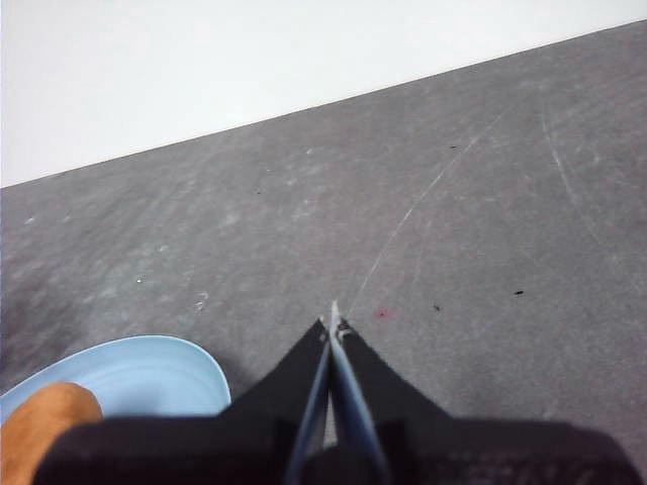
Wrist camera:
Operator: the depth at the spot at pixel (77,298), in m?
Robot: Estimated at 0.436 m.
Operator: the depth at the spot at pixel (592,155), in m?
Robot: Estimated at 0.404 m.
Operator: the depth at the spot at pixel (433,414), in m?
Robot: Estimated at 0.079 m.
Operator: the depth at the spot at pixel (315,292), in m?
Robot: Estimated at 0.350 m.
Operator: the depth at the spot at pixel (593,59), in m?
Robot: Estimated at 0.597 m.
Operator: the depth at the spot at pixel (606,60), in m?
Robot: Estimated at 0.581 m.
